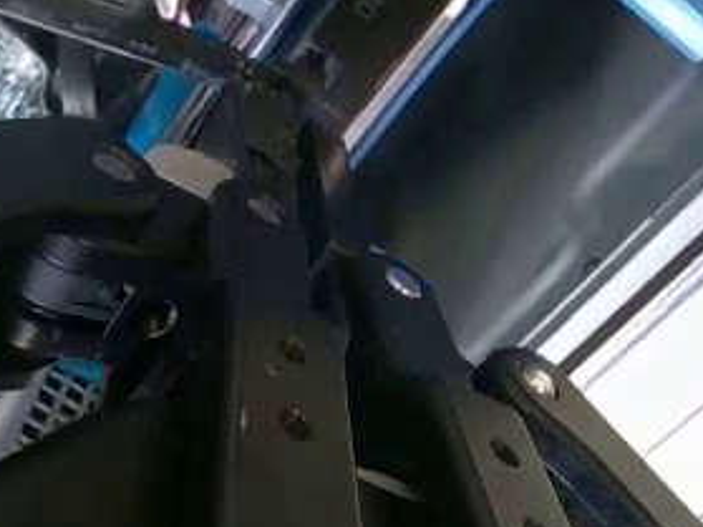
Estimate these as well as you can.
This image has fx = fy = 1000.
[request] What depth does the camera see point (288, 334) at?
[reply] About 9.5 cm.
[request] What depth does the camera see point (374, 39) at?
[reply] About 15.8 cm.
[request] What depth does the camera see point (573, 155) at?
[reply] About 21.3 cm.
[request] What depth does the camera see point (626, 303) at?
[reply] About 17.1 cm.
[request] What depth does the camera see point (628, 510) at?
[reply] About 10.5 cm.
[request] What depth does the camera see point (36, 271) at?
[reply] About 10.1 cm.
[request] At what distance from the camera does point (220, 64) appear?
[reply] About 15.4 cm.
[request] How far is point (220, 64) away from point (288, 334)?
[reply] About 7.1 cm.
